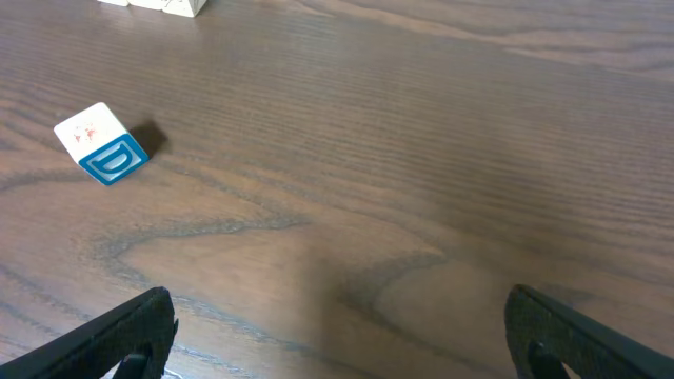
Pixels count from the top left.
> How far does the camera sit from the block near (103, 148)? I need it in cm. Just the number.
18.5
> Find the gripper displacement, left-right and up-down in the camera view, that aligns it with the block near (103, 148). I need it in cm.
left by 12.6, up by 1.4
